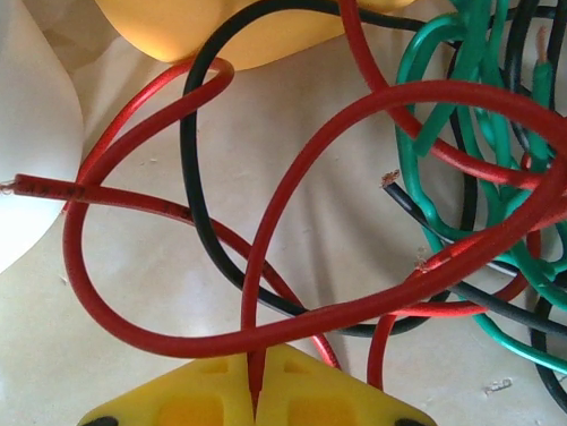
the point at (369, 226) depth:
12.4 cm.
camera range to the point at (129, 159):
12.8 cm.
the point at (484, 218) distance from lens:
12.4 cm.
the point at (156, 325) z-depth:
11.6 cm.
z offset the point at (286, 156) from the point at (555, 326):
2.4 cm.
